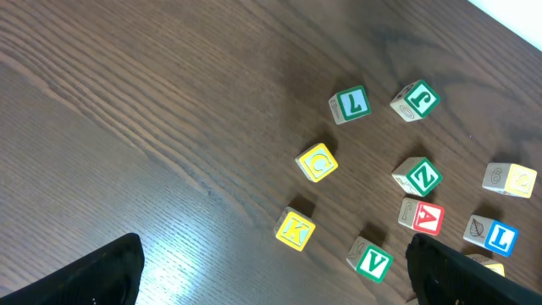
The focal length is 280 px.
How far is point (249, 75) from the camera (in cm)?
30.4
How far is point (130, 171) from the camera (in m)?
0.29
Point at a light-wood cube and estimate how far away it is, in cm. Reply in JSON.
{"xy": [417, 174], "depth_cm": 28.1}
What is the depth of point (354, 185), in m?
0.31
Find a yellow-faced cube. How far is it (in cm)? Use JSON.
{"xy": [317, 162], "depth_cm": 27.5}
